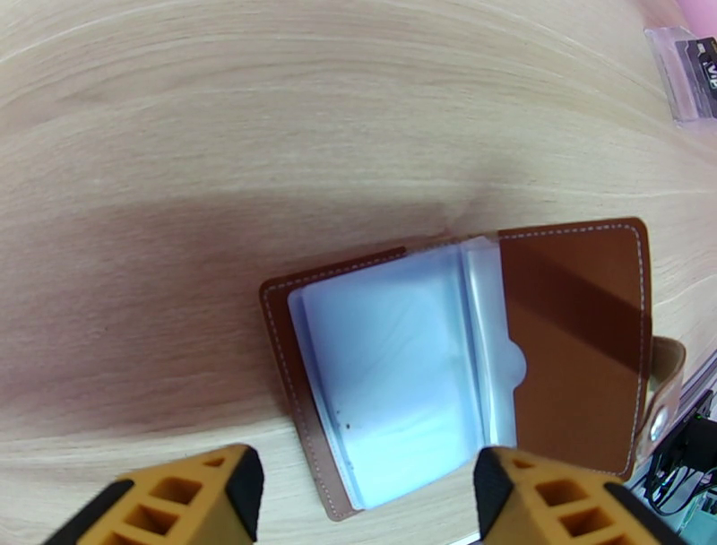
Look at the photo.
### In terms of distance from the camera, does the brown leather card holder at pixel <573, 341> exceed the surface at <635, 473>? Yes or no?
no

### Find the depth of the surface at <205, 450>. Report lengths in centimeters.
12.4 centimetres

### which is deeper the surface at <498, 426> or the surface at <120, 413>
the surface at <498, 426>

